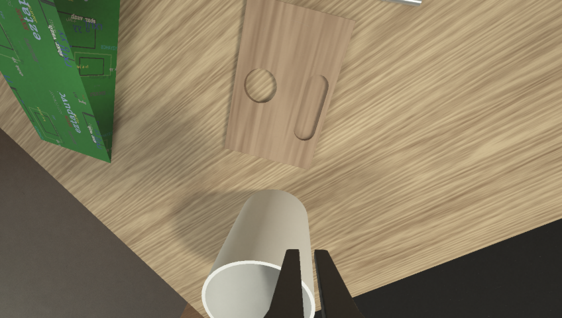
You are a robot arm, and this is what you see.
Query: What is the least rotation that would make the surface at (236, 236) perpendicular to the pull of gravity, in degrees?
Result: 88 deg.
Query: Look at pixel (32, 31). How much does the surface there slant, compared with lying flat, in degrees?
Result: 21 deg.
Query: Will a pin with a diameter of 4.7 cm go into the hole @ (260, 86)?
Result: No.
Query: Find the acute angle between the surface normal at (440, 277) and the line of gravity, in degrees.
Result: 90 deg.
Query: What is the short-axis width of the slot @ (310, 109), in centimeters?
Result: 2.1 cm.
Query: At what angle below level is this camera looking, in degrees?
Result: 68 deg.
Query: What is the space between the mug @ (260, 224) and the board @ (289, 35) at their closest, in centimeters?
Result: 3.6 cm.
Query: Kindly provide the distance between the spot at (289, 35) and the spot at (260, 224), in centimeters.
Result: 16.5 cm.
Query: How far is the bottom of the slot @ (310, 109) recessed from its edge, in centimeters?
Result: 0.6 cm.
